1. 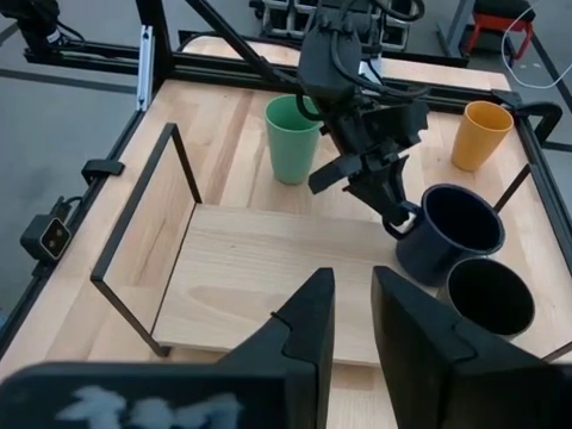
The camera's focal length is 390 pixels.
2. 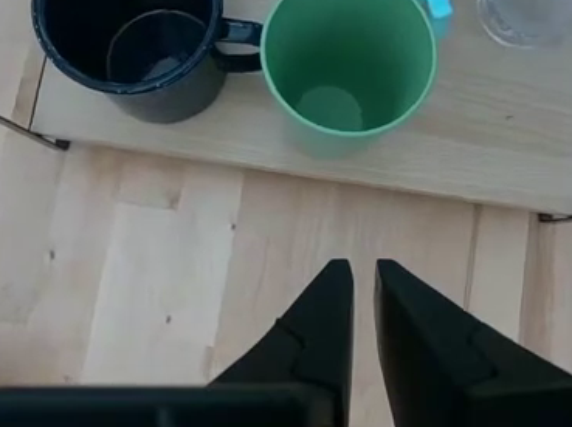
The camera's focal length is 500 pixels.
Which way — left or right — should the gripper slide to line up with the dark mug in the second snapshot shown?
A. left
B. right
A
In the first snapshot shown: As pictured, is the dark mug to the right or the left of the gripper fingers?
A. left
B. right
B
